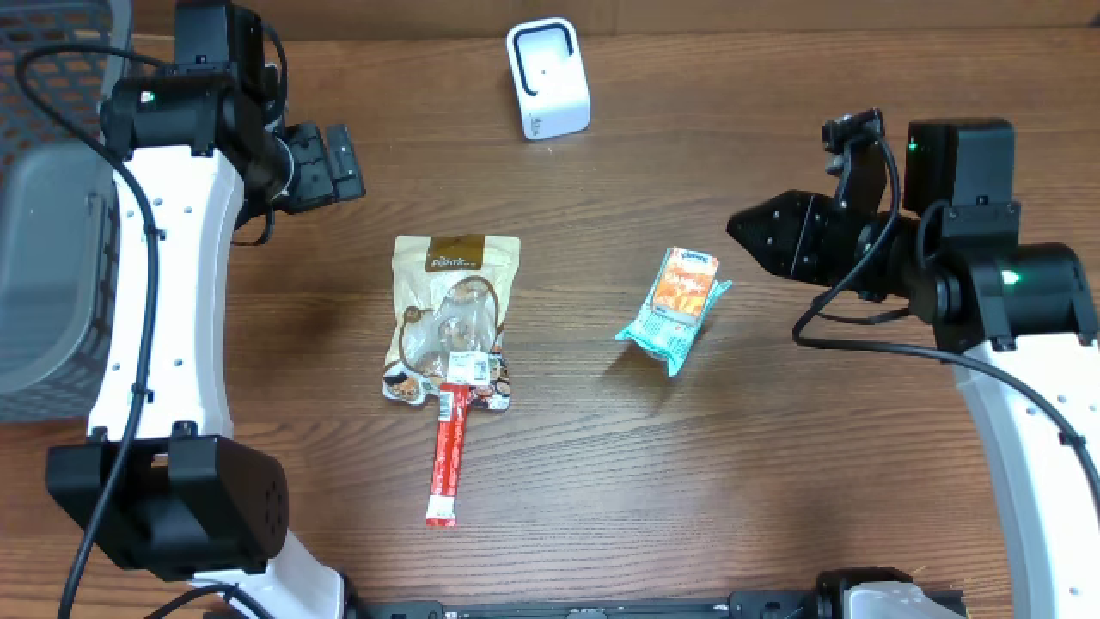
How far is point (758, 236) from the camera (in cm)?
68.7
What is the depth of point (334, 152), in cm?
68.7
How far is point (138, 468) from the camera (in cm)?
48.5
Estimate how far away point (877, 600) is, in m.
0.636
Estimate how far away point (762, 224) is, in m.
0.684
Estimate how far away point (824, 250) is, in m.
0.592
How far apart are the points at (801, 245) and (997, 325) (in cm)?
16.7
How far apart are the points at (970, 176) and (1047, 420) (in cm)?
15.7
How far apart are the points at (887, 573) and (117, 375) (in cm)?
63.4
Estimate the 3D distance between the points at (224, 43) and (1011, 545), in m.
0.592
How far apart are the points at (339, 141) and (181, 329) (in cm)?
30.1
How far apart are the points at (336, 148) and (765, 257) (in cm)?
37.8
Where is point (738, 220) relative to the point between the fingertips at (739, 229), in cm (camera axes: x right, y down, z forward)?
-0.5, -0.6, -1.6
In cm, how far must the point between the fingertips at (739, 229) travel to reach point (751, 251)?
4.3
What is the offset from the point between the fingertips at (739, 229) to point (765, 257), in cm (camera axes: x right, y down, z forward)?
0.7, 2.8, -5.7
